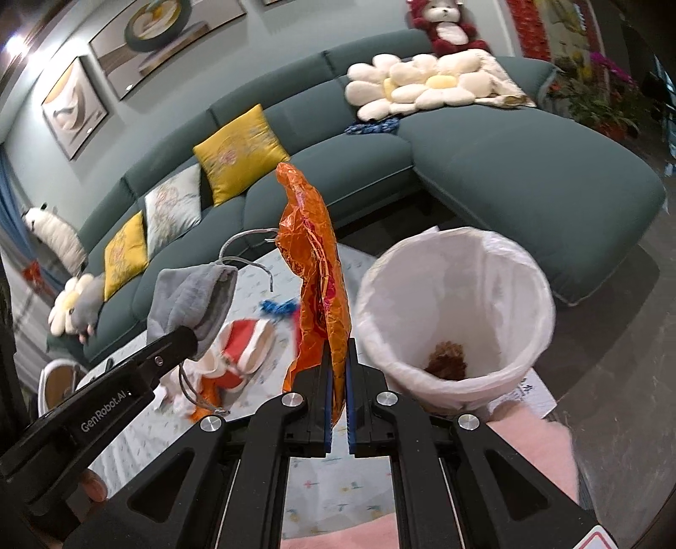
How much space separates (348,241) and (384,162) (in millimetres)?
447

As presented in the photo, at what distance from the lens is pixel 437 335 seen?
48.3 cm

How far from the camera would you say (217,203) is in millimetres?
1160

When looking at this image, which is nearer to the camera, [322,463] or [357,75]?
[322,463]

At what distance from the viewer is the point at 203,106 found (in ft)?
3.70

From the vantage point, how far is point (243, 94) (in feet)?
3.60

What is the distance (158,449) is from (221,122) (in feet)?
4.95

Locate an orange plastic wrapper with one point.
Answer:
(314, 261)

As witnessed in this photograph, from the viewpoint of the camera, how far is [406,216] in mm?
1188

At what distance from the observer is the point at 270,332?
393 mm

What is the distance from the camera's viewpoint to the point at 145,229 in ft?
4.03

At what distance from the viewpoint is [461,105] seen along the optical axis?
34.35 inches

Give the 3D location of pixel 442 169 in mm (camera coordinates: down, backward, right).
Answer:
(-345, -693, 310)

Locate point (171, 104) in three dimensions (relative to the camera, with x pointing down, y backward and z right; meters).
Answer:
(-1.079, -1.046, -1.011)

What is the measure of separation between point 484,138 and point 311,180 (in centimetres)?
62.2

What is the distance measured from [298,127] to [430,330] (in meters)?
1.20

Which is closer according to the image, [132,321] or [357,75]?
[132,321]

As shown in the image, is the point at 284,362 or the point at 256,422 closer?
the point at 256,422

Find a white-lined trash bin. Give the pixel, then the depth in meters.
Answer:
(456, 312), 0.465 meters
